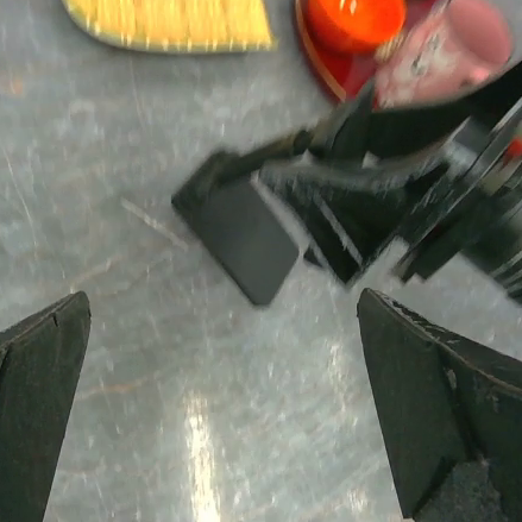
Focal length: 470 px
> Are my fingertips within 20 centimetres of the pink mug at pixel column 461, row 44? Write 1 for yes and 0 for no.
0
